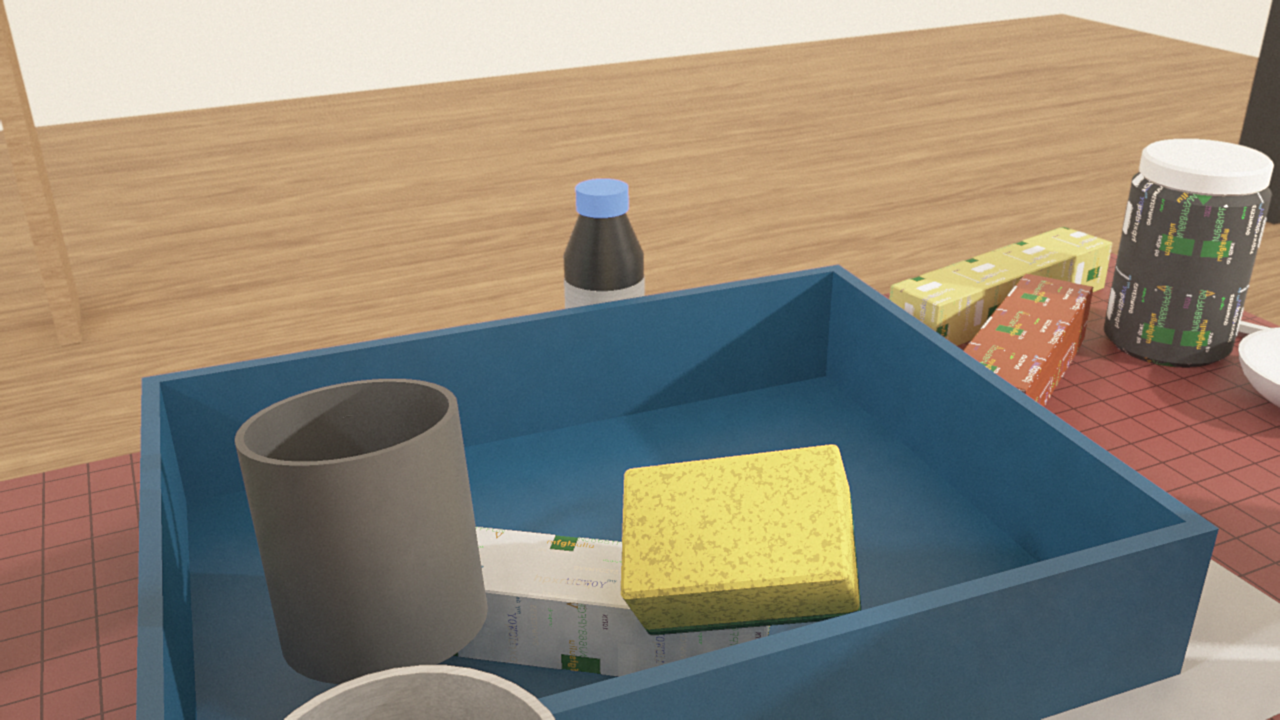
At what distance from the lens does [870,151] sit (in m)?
3.953

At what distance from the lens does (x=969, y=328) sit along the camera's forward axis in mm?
770

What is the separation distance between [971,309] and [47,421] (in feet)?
6.955

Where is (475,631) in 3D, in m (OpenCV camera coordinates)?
(-0.063, 0.103, 0.436)

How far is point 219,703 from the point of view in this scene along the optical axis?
1.550 feet

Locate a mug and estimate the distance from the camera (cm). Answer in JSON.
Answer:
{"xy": [365, 527], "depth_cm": 39.3}

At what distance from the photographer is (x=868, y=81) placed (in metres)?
4.867

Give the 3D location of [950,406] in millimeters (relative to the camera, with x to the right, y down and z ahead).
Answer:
(163, 24, 600)

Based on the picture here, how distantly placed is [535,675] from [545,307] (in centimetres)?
234.2

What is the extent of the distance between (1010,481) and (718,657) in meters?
0.236

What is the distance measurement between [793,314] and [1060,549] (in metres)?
0.224

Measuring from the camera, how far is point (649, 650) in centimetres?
47.4

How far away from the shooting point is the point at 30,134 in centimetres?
247.2

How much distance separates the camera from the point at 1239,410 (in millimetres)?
689

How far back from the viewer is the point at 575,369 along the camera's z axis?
65.7 centimetres

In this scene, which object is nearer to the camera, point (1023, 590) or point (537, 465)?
point (1023, 590)

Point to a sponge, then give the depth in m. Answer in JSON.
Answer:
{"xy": [739, 542], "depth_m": 0.434}

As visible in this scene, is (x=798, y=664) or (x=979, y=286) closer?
(x=798, y=664)
